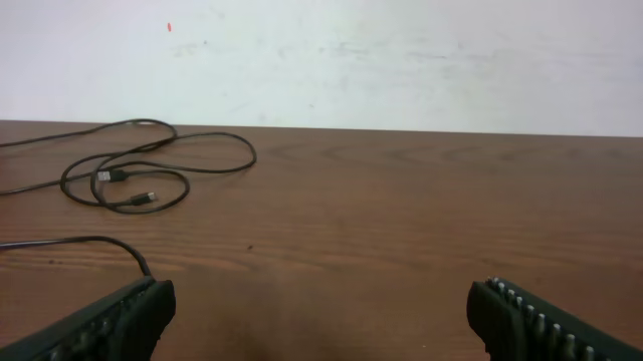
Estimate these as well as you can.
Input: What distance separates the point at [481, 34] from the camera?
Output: 54.8cm
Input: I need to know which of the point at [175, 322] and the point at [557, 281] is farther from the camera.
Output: the point at [557, 281]
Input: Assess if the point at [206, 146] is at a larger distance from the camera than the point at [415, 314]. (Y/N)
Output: Y
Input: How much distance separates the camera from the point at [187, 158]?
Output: 49.4cm
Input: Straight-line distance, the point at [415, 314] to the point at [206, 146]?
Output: 40.4cm
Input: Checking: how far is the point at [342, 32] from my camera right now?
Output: 53.2cm
